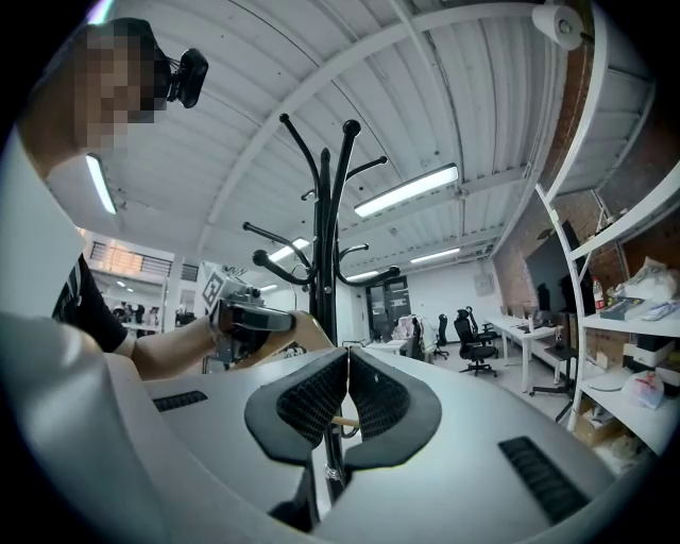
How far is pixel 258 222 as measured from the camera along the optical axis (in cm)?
253.6

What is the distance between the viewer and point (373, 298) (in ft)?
15.53

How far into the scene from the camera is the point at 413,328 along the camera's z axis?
262.0 centimetres

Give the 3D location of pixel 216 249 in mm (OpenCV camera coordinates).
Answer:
(-3094, -509, 3189)

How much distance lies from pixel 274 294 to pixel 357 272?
2.79 m

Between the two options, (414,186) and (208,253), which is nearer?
(414,186)

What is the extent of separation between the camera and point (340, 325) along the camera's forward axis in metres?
4.32

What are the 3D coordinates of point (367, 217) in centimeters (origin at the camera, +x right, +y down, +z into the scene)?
(36.5, -92.5, 268.6)

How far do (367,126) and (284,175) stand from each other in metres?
1.08

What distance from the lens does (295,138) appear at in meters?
0.28

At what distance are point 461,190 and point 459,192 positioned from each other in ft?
0.12

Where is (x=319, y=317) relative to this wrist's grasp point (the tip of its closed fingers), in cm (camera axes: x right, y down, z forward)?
(-3.9, 2.8, 16.2)

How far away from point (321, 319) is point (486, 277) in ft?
17.65

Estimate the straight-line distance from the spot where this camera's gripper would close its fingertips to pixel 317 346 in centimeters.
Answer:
12.7

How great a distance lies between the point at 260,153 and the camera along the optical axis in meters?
1.35

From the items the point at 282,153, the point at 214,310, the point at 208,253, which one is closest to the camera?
the point at 214,310

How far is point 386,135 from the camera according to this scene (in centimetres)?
128.4

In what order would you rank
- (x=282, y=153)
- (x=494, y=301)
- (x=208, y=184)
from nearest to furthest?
(x=282, y=153), (x=208, y=184), (x=494, y=301)

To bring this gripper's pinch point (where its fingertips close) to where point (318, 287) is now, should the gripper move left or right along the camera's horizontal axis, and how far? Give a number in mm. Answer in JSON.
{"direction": "left", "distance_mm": 42}

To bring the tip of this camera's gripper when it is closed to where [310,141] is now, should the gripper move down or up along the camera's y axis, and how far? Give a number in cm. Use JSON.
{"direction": "up", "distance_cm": 133.6}

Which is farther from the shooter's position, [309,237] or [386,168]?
[309,237]

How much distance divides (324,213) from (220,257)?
422.0 cm

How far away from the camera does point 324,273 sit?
10.94 inches

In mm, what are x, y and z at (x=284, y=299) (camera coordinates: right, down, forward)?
(-1912, 886, 4723)

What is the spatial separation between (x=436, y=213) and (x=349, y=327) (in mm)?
3547

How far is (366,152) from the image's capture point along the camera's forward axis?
1489 mm

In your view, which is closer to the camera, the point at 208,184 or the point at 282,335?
the point at 282,335
